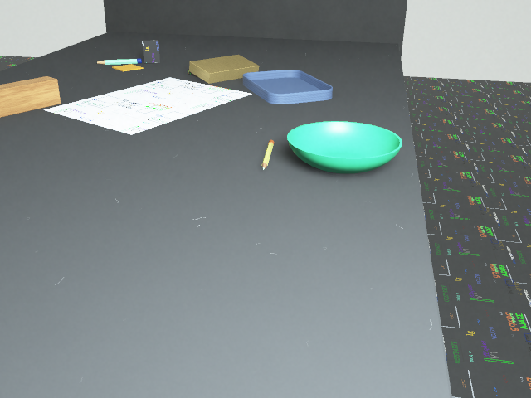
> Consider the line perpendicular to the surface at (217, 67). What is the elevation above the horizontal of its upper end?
80°.
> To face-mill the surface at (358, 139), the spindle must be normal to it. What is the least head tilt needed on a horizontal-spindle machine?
47°.
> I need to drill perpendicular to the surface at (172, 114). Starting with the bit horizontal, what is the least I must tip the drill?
90°.
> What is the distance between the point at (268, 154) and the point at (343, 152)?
103 mm.
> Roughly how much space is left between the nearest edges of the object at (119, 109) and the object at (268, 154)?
185 mm.
